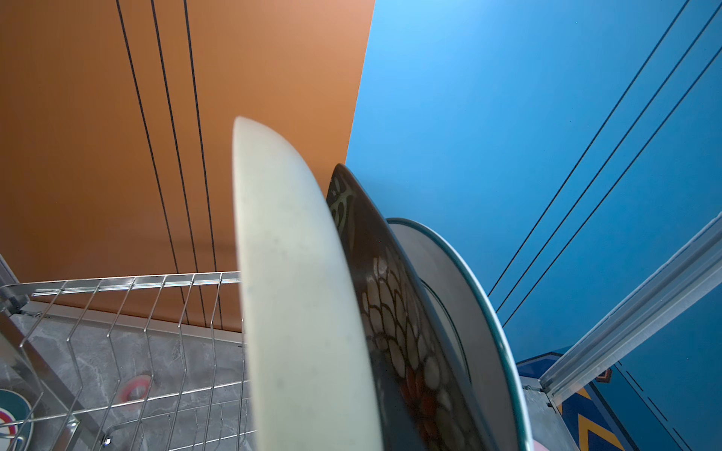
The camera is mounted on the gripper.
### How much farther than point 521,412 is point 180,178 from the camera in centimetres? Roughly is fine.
32

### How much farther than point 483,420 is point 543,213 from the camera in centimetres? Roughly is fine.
33

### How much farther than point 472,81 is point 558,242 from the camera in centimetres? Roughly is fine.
12

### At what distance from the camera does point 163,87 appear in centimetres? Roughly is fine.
32

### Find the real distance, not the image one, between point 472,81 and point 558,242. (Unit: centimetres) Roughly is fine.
31

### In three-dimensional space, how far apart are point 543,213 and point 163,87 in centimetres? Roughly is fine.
57

